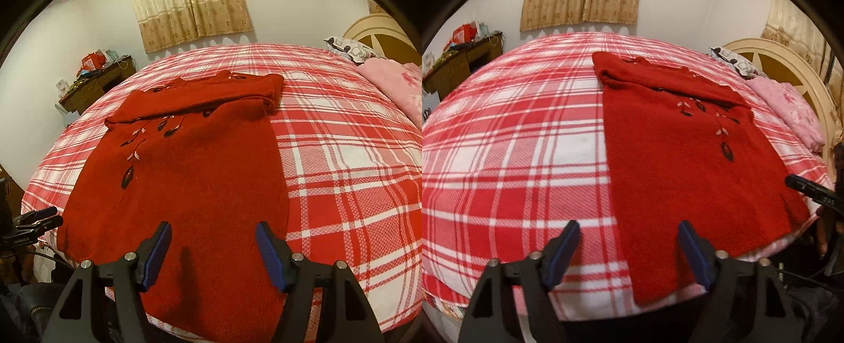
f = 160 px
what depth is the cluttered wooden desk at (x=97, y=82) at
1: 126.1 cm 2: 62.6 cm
1: 126.1 cm
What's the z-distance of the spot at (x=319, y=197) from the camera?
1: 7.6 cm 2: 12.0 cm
2: 12.0 cm
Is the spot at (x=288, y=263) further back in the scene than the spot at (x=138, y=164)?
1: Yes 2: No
2: No
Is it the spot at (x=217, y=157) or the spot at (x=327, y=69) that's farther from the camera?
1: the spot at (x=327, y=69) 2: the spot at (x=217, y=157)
1: the spot at (x=327, y=69)
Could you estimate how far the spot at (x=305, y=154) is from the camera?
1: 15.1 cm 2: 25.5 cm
1: 15.1 cm
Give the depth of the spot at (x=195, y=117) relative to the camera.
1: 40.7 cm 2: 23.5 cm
2: 23.5 cm
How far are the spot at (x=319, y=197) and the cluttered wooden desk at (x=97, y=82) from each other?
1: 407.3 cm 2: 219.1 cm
2: 219.1 cm
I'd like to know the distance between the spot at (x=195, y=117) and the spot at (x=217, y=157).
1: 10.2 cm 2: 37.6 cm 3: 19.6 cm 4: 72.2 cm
1: 10.2 cm
